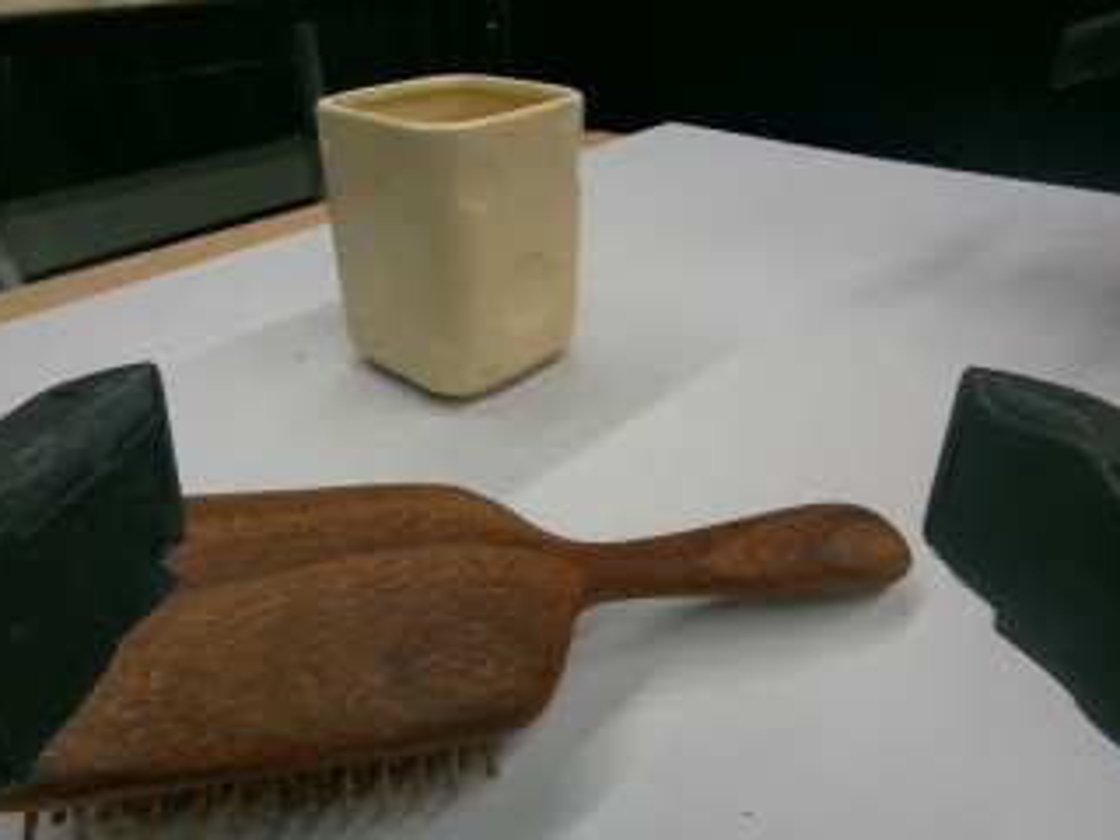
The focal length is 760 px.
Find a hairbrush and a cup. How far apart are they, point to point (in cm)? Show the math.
Hairbrush: pixel (425, 631), depth ≈ 16.3 cm
Cup: pixel (456, 225), depth ≈ 26.4 cm
Gap across the image ≈ 11.3 cm
Depth gap = 26.4 − 16.3 = 10.1 cm
Distance = √(gap across the image² + depth gap²) = √(11.3² + 10.1²) = 15.2 cm
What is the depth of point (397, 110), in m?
0.316
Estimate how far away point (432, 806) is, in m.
0.172
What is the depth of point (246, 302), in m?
0.401
